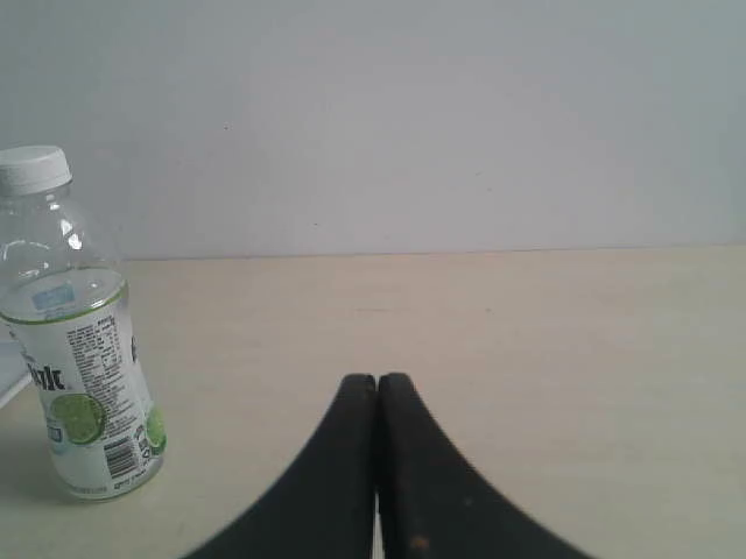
Q: Euclidean distance, fingertips → the bottle located at (81,374)? Give it in metres. No need to be exact. Answer in JSON.
A: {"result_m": 0.26}
